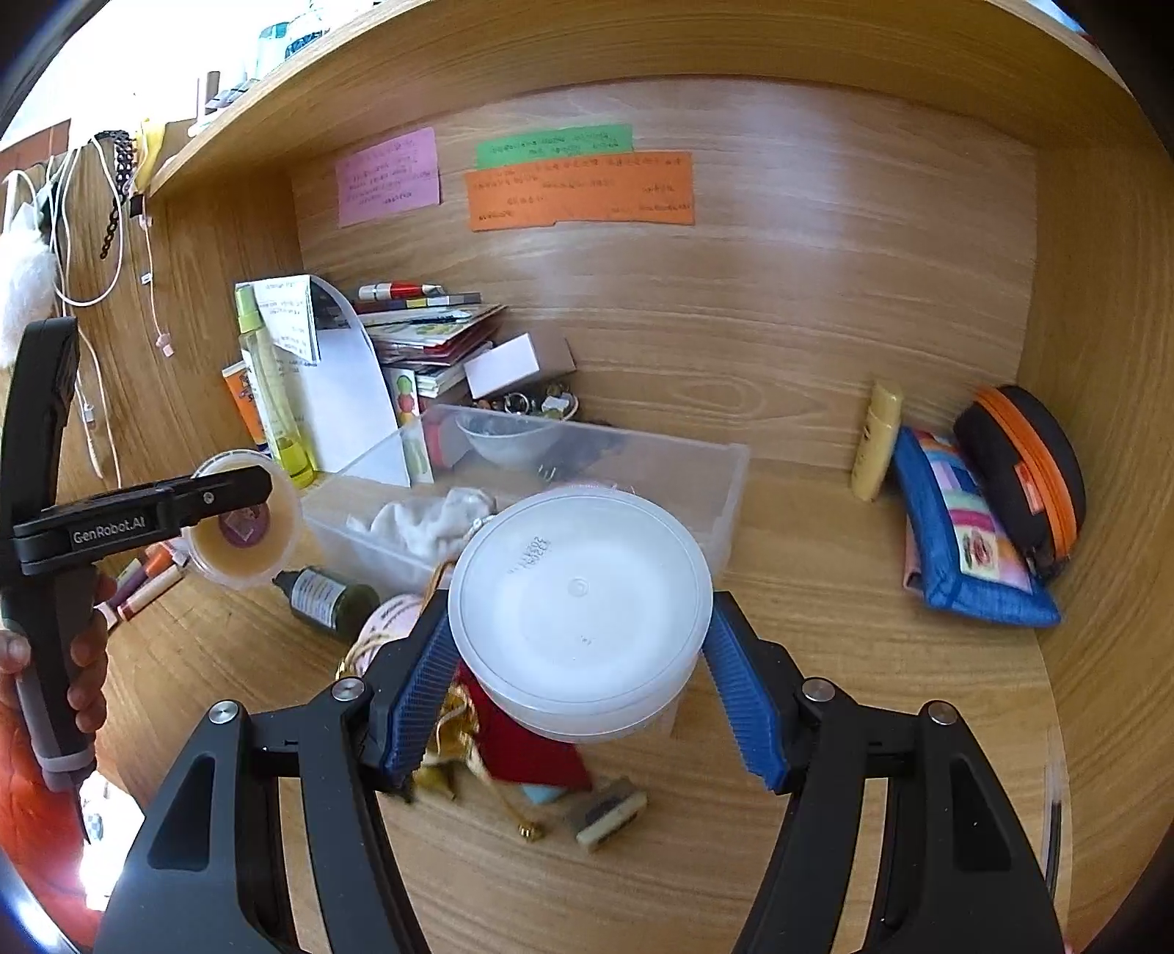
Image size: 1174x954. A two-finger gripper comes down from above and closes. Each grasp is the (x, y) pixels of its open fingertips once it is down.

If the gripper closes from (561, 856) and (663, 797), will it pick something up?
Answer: Yes

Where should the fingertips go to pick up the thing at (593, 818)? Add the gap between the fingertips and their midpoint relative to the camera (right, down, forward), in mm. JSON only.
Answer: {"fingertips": [[577, 884], [632, 758]], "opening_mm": 69, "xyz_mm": [12, 148, 162]}

